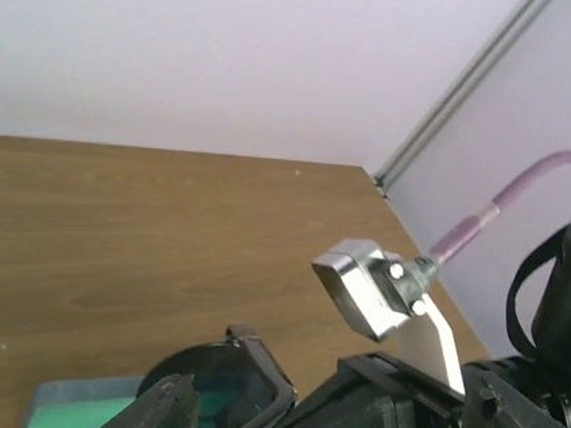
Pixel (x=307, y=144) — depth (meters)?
Looks like 0.864 meters.

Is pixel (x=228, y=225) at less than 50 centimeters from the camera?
no

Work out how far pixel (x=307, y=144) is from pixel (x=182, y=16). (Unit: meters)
About 0.329 meters apart.

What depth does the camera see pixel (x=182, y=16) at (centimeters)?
The camera is 59.0 centimeters from pixel (x=182, y=16).

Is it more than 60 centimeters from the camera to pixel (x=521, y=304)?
yes

